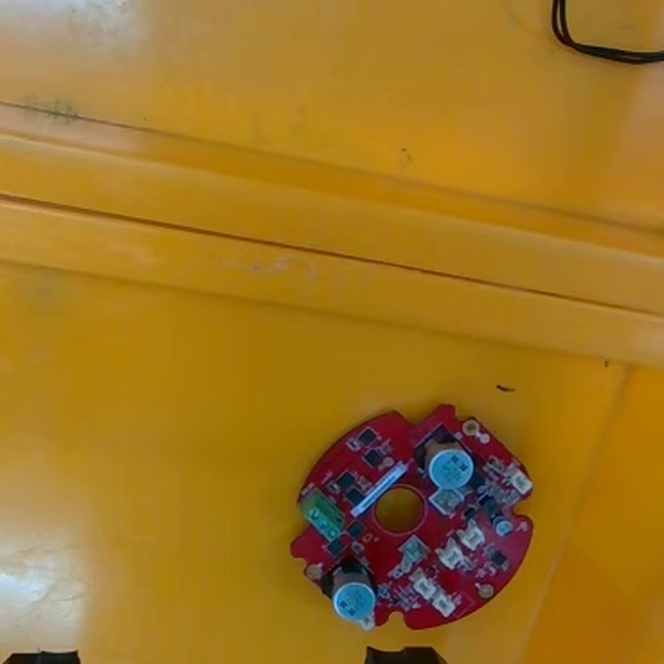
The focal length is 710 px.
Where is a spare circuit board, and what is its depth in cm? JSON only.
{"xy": [443, 537], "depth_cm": 27.6}
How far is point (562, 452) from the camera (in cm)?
28.2
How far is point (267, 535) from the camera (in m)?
0.28
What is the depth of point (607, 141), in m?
0.24
